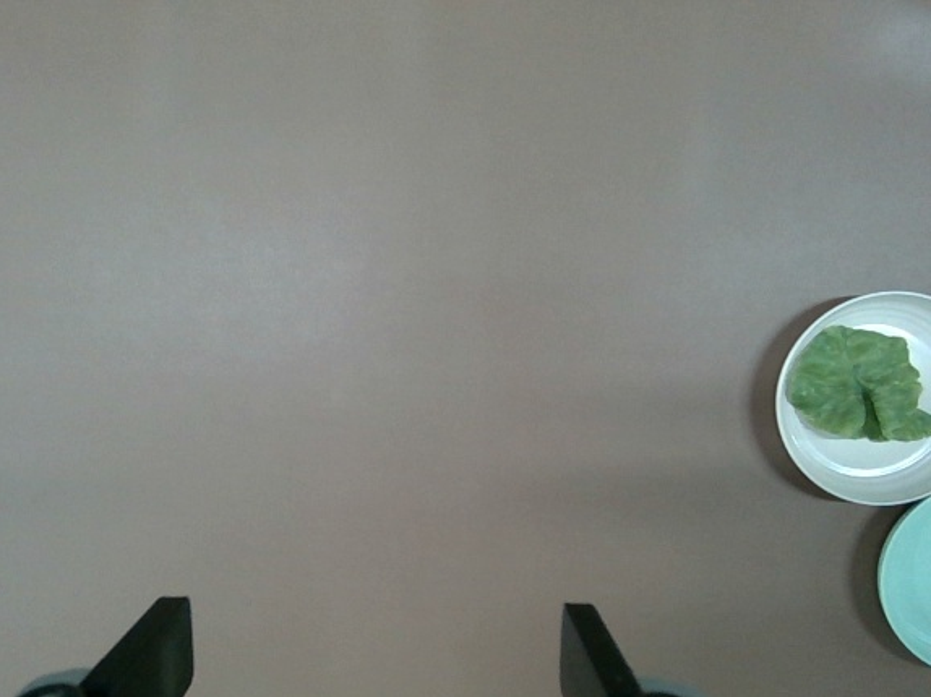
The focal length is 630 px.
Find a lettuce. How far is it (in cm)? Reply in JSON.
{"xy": [862, 381], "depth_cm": 58.4}
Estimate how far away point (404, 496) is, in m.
0.633
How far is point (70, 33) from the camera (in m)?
0.610
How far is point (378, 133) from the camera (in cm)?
60.2
